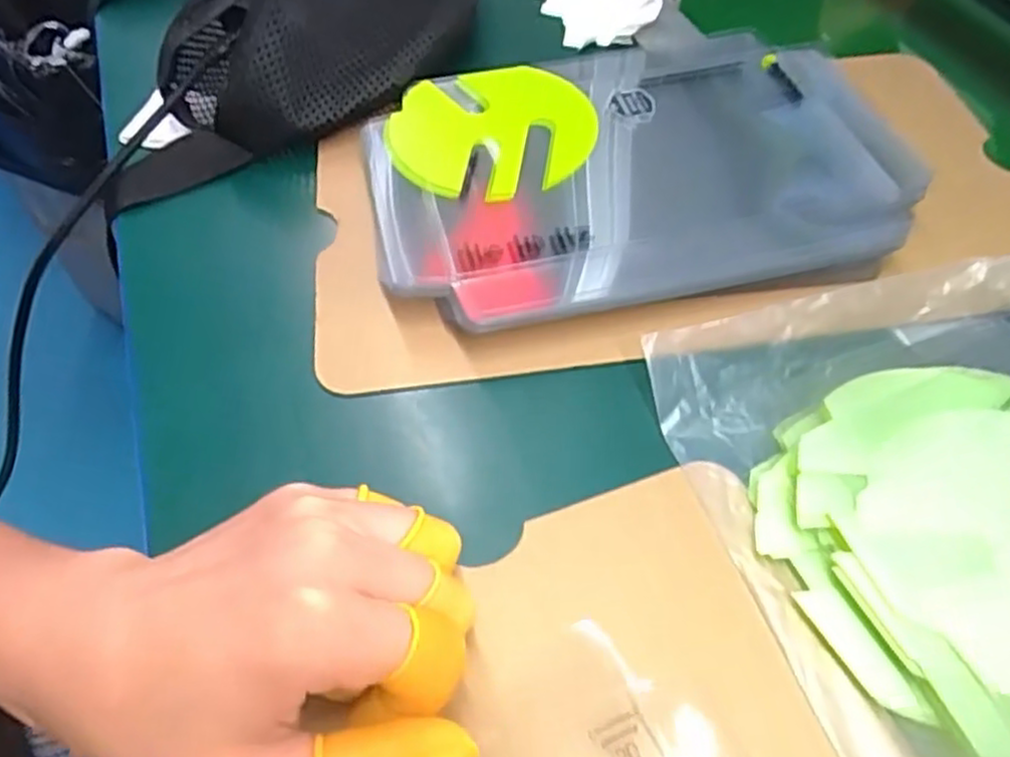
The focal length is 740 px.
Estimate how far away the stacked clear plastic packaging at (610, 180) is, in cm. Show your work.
Edges: (379, 259), (926, 165)
Real size ≈ 25.7 cm
Apparent size = √((926 − 379)² + (259 − 165)²) = 555 px
Distance = focal length × real size / apparent size = 740 × 25.7 / 555 = 34.3 cm
